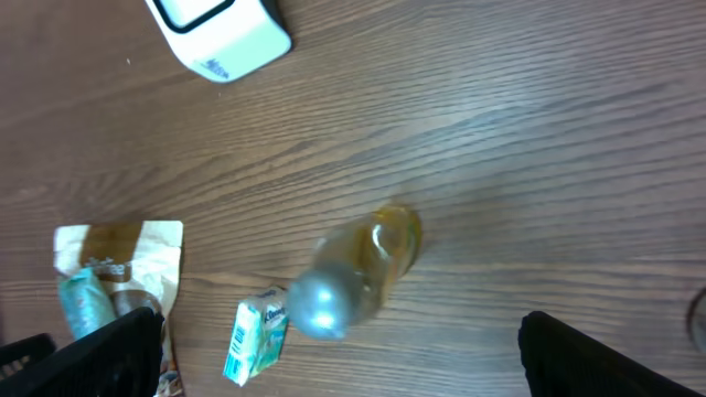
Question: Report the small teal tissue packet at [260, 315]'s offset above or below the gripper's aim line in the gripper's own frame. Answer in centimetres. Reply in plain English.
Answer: Shift 14.2 centimeters down.

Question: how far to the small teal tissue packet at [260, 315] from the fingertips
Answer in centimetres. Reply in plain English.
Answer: 22.4 centimeters, roughly.

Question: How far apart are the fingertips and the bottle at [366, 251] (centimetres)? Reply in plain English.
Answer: About 9.5 centimeters from the bottle at [366, 251].

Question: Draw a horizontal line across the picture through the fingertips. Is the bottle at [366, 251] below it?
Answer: No.

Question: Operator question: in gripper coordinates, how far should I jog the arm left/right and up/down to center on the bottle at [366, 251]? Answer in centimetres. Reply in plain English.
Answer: Go 0.8 centimeters right and 3.4 centimeters down.

